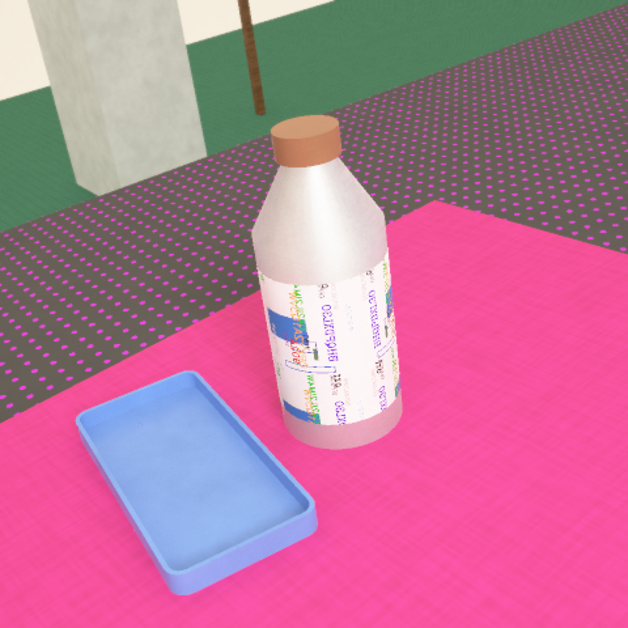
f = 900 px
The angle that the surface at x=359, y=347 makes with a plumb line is 0 deg.
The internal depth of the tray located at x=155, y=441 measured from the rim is 0.01 m.
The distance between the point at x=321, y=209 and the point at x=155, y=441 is 0.16 m.
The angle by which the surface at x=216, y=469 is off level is 0 deg.
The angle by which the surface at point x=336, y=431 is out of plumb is 0 deg.
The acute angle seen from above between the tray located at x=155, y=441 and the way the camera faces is 26 deg.
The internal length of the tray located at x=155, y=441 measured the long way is 0.14 m.
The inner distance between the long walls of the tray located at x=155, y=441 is 0.07 m.
